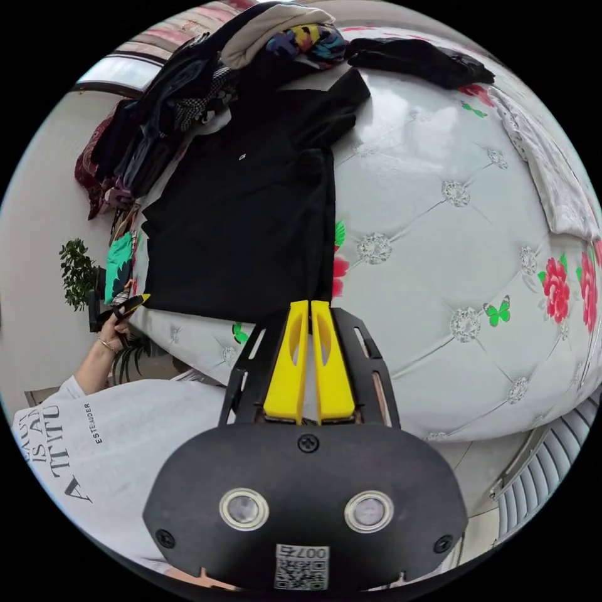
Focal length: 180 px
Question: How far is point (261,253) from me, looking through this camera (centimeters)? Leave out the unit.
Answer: 21.0

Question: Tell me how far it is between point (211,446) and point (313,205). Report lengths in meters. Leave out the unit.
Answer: 0.207

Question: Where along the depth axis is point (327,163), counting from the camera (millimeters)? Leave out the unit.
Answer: 167

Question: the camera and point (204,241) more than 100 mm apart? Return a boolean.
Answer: True

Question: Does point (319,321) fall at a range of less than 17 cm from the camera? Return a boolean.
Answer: True

